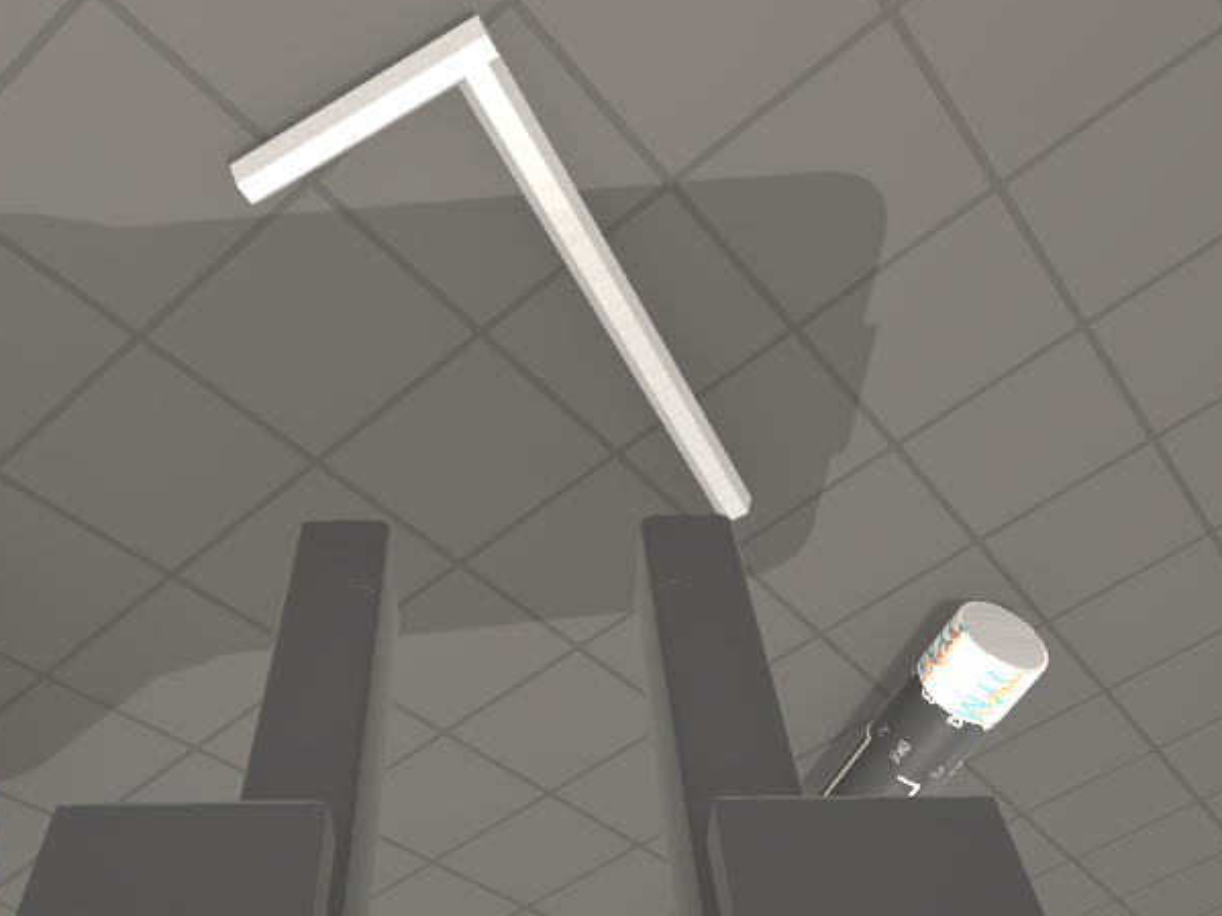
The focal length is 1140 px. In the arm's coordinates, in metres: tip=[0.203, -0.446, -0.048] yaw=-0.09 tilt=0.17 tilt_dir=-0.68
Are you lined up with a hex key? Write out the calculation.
Hex key: pixel (543, 192)
Going straight down, the gripper lands at: (477, 389)
Gap right in the image ≈ 0.008 m
Gap up in the image ≈ 0.028 m
Image right, in the arm's axes = (cos(yaw), sin(yaw)) = (cos(-0.09), sin(-0.09)) = (0.996, -0.090)
Image up, in the arm's axes = (-sin(yaw), cos(yaw)) = (0.090, 0.996)
Move = gap right × image right + gap up × image up = 0.008 × (0.996, -0.090) + 0.028 × (0.090, 0.996) = (0.010, 0.027) m
New position = tip + move = (0.203, -0.446) + (0.010, 0.027) = (0.213, -0.419) m
Length of the move = √(0.010² + 0.027²) = 0.029 m
Lined up (within 0.02 m)? 0.029 ≥ 0.02, so no
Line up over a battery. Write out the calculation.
Battery: pixel (943, 706)
Going straight down, the gripper lands at: (477, 389)
Gap right in the image ≈ 0.069 m
Gap up in the image ≈ -0.062 m
Image right, in the arm's axes = (cos(yaw), sin(yaw)) = (cos(-0.09), sin(-0.09)) = (0.996, -0.090)
Image up, in the arm's axes = (-sin(yaw), cos(yaw)) = (0.090, 0.996)
Move = gap right × image right + gap up × image up = 0.069 × (0.996, -0.090) + (-0.062) × (0.090, 0.996) = (0.063, -0.068) m
New position = tip + move = (0.203, -0.446) + (0.063, -0.068) = (0.266, -0.514) m
Length of the move = √(0.063² + (-0.068)²) = 0.093 m
Lined up before moving (within 0.02 m)? 0.093 ≥ 0.02, so no
